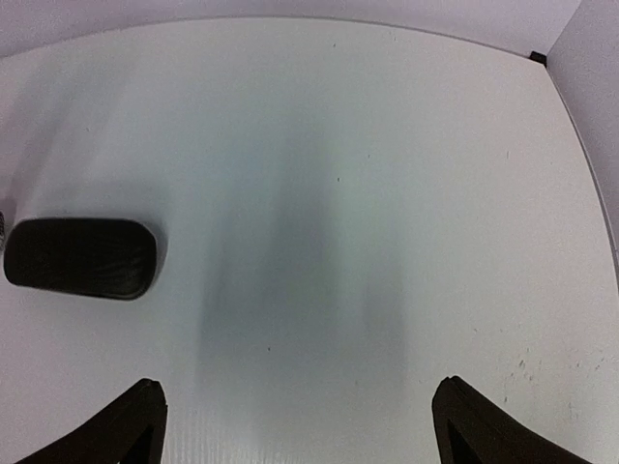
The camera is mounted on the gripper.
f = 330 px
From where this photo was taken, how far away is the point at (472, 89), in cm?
About 33.2 centimetres from the camera.
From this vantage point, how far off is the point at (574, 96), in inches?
Close to 13.8 inches.
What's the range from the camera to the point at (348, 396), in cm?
21.5 centimetres.
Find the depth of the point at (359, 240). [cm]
Looks like 25.9 centimetres.
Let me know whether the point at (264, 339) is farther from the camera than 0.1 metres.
Yes.
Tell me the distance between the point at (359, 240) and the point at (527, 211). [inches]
About 7.0 inches apart.
